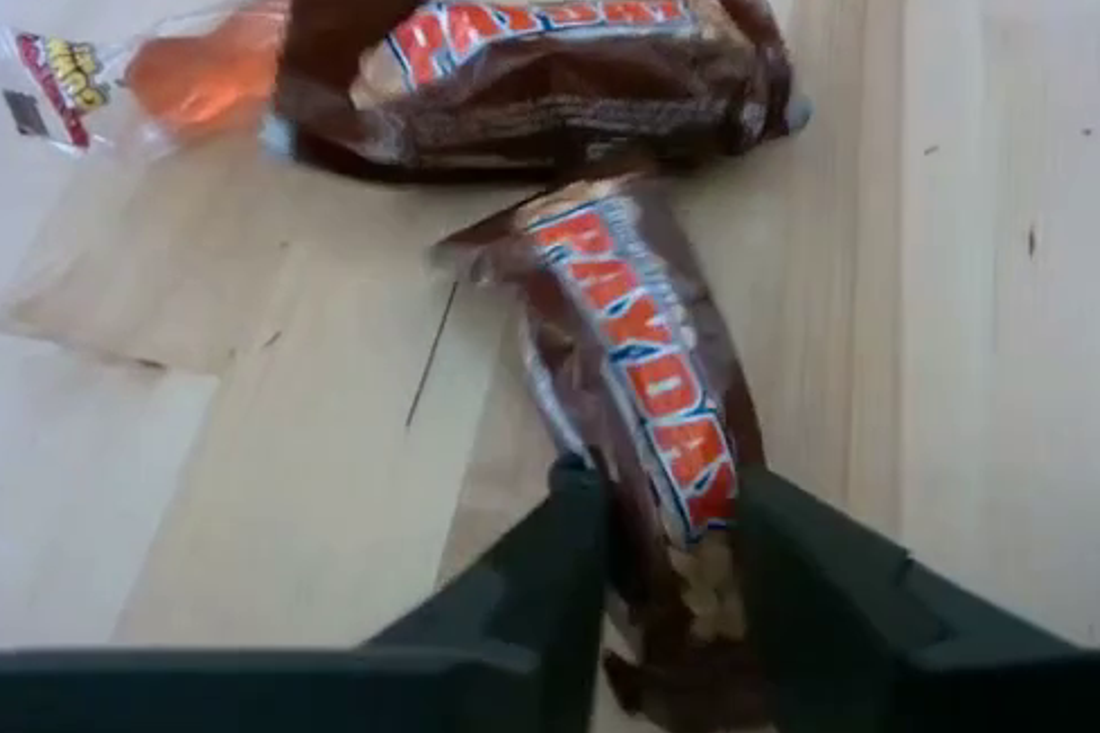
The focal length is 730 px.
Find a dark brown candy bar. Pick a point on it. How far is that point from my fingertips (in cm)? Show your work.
Where the fingertips would meet: at (673, 497), depth ≈ 11.0 cm
Dark brown candy bar: at (636, 377), depth ≈ 10.4 cm
Ahead = object depth - fingertip depth = 10.4 - 11.0 = -0.6 cm
Right of the fingertips ≈ -0.6 cm
Down from the fingertips ≈ -1.8 cm
Distance = √(ahead² + right² + down²) = √((-0.6)² + (-0.6)² + (-1.8)²) = 2.0 cm
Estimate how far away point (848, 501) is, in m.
0.123
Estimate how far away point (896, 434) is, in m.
0.128
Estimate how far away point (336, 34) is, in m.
0.123
